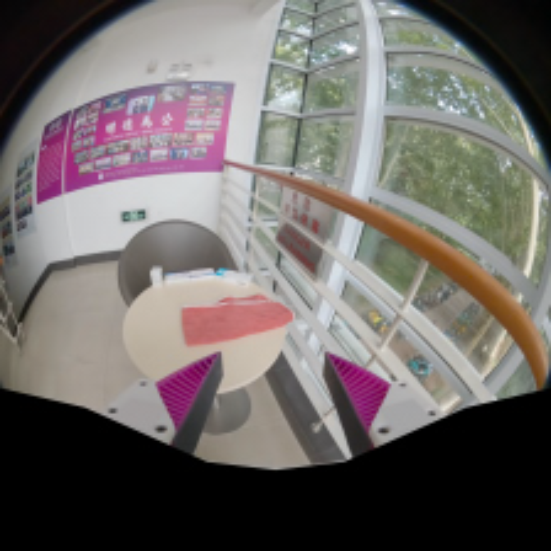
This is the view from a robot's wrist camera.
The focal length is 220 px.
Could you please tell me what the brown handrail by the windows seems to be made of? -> Wood, by the look of it
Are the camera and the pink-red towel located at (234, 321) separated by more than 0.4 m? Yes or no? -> Yes
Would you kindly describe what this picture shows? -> A gripper with purple ridged fingers faces a small round table with a reddish cloth on it, beside a grey chair, a railing and tall windows overlooking trees.
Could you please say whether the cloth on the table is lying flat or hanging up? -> Lying flat
